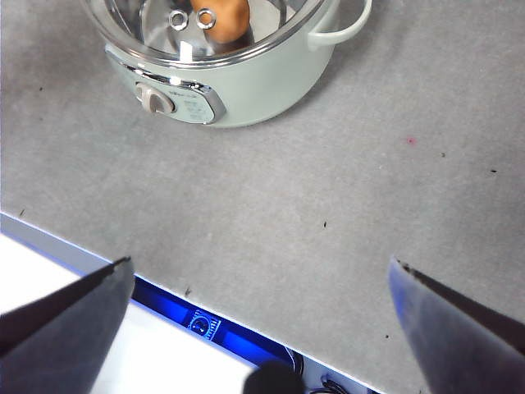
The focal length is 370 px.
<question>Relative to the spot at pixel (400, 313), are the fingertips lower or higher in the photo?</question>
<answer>The fingertips are higher in the photo.</answer>
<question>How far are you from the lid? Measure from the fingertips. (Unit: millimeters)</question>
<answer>301 mm.</answer>
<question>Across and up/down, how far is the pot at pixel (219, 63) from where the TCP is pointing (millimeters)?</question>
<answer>39 mm to the left and 64 mm up, then it's aligned.</answer>
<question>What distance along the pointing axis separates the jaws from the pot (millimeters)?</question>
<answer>Looks like 202 mm.</answer>
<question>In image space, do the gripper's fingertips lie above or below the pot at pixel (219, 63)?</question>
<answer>The gripper's fingertips appear below the pot at pixel (219, 63) in the frame.</answer>
